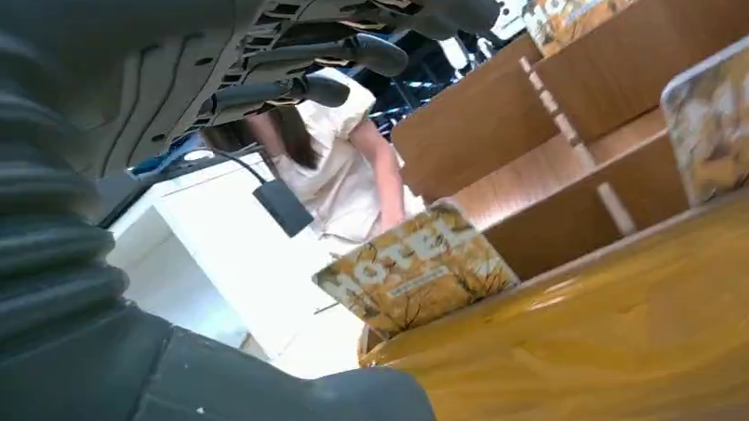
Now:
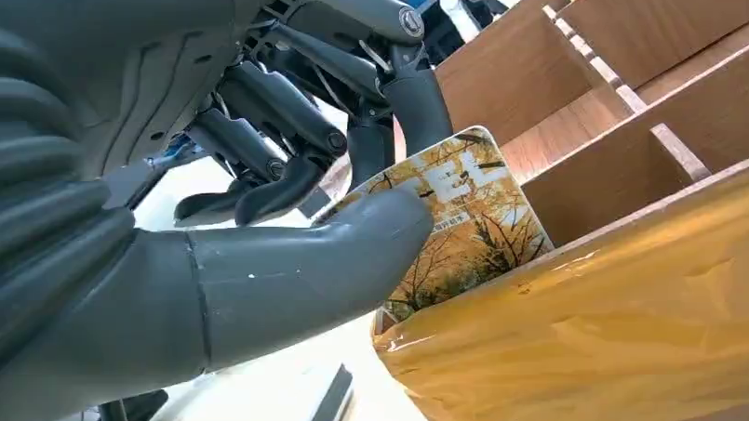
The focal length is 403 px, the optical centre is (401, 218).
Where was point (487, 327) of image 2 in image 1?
[456, 350]
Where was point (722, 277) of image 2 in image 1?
[644, 314]
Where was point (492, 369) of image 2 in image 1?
[460, 386]
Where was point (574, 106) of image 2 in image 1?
[546, 146]
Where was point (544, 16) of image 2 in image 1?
[520, 68]
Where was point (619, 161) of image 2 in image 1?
[571, 211]
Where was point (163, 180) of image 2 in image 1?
[155, 193]
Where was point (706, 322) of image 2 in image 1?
[633, 350]
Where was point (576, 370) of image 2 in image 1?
[530, 388]
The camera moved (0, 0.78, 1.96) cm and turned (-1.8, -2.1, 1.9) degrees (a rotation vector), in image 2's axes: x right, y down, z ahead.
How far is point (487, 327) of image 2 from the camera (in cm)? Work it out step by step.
Match in image 1: (456, 350)
Lens distortion: small
With the camera's turn undone = (456, 350) rotated by (1.8, 2.1, -1.9) degrees = (475, 335)
Shift in x = 475 - 487 = -12 px
Pixels from centre = 475 - 401 = 74 px
Depth = (focal length × move right - pixels from centre × move ahead) / shift = (403 × 0 - 74 × 1.96) / (-12) = (0 - 145.04) / (-12) = -145.04 / (-12) = 12.1 cm
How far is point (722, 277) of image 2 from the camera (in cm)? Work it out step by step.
Match in image 1: (644, 314)
Lens distortion: small
With the camera's turn undone = (644, 314) rotated by (1.8, 2.1, -1.9) degrees = (666, 294)
Shift in x = 666 - 722 = -56 px
Pixels from centre = 666 - 401 = 265 px
Depth = (focal length × move right - pixels from centre × move ahead) / shift = (403 × 0 - 265 × 1.96) / (-56) = (0 - 519.4) / (-56) = -519.4 / (-56) = 9.3 cm
